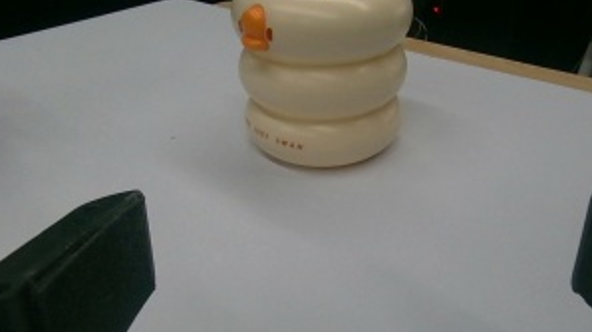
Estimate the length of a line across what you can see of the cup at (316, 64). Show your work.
Physical span ≈ 9.5 cm
Edges: (241, 75), (404, 52)
Span in the image = √((404 - 241)² + (75 - 52)²) = 165 px
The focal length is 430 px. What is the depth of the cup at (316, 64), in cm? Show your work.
Depth = focal length · physical span / span in the image = 430 · 9.5 / 165 = 24.8 cm
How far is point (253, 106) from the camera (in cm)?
26.4
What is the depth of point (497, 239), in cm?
21.7
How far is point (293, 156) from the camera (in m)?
0.254
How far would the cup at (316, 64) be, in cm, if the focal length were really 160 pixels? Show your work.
Depth = focal length · physical span / span in the image = 160 · 9.5 / 165 = 9.2 cm
